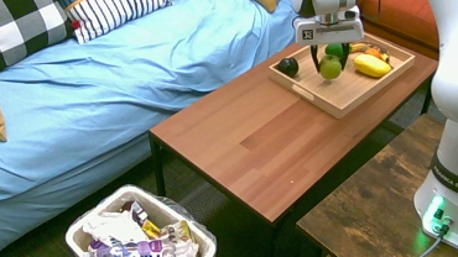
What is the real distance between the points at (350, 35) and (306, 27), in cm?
13.2
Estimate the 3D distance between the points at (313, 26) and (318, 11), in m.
0.163
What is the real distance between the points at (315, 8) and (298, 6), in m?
0.044
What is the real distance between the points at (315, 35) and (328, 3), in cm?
19.2
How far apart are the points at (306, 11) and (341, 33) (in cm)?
21.4
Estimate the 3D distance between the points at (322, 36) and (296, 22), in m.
0.086
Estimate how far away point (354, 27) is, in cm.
143.0
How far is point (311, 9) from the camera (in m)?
1.260
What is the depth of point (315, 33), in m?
1.447
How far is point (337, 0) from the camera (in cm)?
127.4
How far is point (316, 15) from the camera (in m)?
1.285
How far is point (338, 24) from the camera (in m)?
1.428
